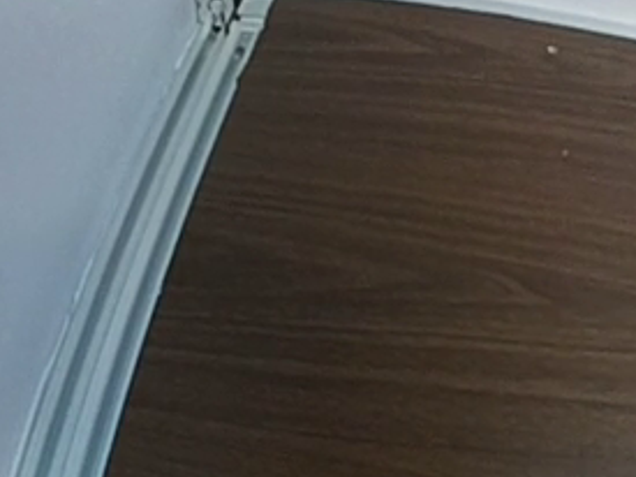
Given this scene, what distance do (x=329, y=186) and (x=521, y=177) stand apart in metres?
0.111

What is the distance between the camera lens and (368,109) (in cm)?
47.9

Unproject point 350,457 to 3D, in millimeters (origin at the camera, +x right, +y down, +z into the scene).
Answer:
(14, 99, 346)

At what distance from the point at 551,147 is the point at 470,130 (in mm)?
50

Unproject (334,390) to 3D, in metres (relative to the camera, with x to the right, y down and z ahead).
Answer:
(0.007, 0.072, 0.367)

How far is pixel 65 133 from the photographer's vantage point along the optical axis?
0.404m

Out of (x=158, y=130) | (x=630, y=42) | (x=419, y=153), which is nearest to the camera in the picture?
(x=419, y=153)

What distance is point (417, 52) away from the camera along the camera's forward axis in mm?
512

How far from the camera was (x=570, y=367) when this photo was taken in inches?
14.47

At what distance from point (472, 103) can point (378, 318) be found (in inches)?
6.66

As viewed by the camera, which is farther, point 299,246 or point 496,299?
point 299,246

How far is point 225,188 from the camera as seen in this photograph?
444 millimetres

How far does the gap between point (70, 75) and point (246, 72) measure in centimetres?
13.5

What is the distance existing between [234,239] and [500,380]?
0.526 ft

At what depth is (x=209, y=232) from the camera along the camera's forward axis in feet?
1.400

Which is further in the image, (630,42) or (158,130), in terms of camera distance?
(630,42)

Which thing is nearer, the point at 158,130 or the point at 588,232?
the point at 588,232

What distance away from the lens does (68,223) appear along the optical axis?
41.8 centimetres

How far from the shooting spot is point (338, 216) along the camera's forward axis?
429mm

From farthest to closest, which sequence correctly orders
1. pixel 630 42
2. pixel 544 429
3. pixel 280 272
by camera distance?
1. pixel 630 42
2. pixel 280 272
3. pixel 544 429

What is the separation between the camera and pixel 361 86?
1.612 feet

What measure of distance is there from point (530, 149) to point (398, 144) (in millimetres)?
80

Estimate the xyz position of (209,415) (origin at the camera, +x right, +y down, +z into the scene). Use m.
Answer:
(-0.053, 0.083, 0.362)
